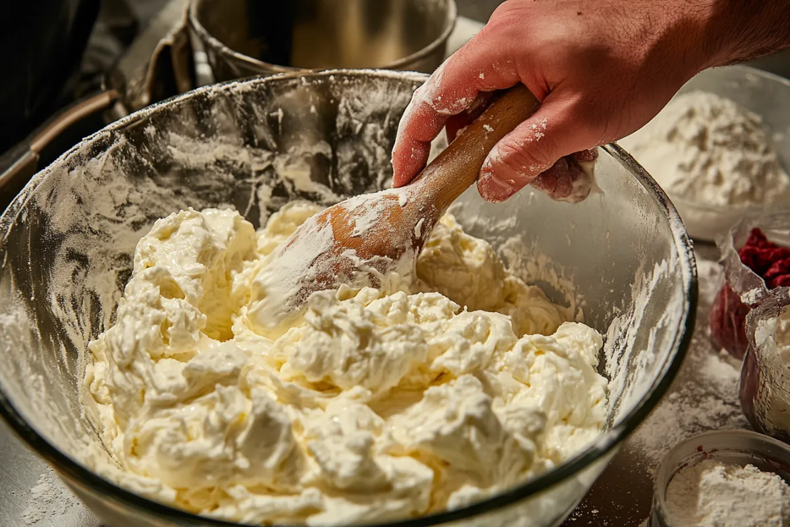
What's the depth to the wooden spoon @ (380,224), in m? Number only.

0.594

